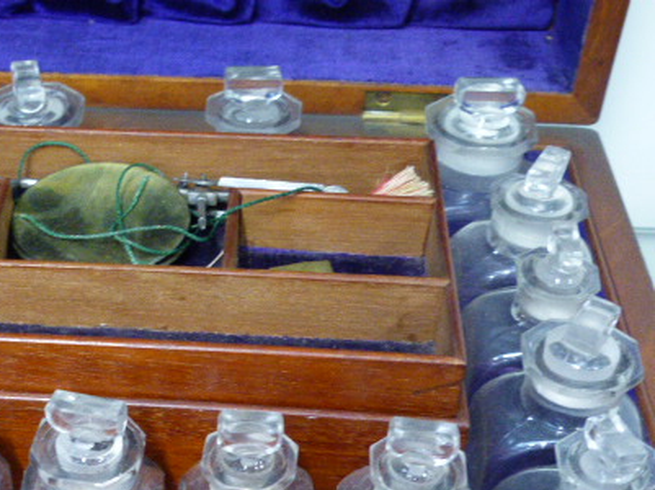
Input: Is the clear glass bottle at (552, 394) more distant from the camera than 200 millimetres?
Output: yes
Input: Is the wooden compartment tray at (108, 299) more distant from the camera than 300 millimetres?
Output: yes
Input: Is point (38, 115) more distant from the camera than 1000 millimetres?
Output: no
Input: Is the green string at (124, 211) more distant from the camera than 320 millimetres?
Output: yes
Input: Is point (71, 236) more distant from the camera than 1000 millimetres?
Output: no
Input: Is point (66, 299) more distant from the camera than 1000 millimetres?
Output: no
